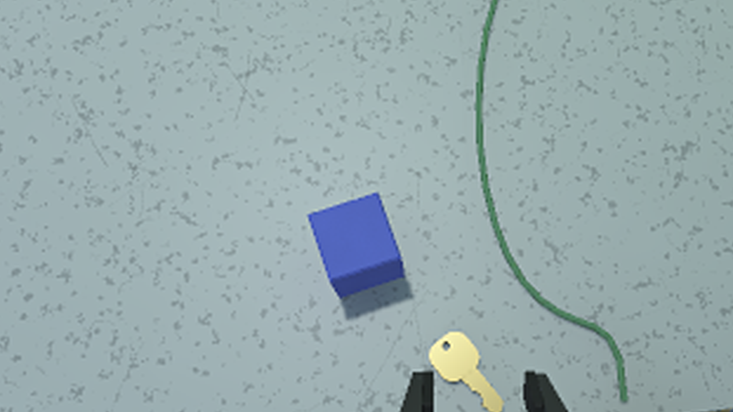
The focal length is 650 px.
the cube at (357, 246)/the spot at pixel (234, 12) farther from lens: The spot at pixel (234, 12)
Euclidean the key at (463, 368)–the cube at (357, 246): 7 centimeters
the key at (463, 368) range from camera: 28 centimeters
camera depth of the spot at pixel (606, 194): 30 centimeters
the spot at pixel (474, 165) distance from lens: 32 centimeters
